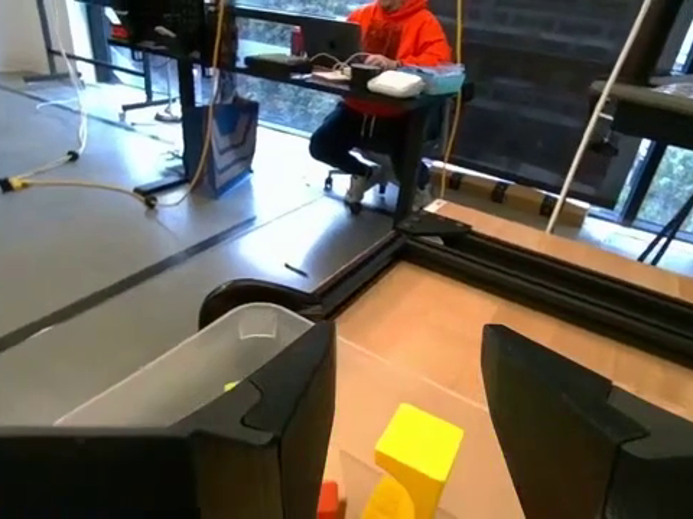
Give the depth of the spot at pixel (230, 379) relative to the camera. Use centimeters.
Approx. 25.1 centimeters.
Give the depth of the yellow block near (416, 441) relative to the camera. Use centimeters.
Approx. 18.9 centimeters.
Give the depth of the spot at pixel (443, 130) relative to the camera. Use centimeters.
Approx. 223.1 centimeters.
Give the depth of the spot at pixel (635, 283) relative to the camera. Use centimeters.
Approx. 45.4 centimeters.
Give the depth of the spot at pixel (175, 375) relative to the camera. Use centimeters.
Approx. 21.9 centimeters.
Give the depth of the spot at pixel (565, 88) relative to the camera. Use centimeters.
Approx. 272.3 centimeters.
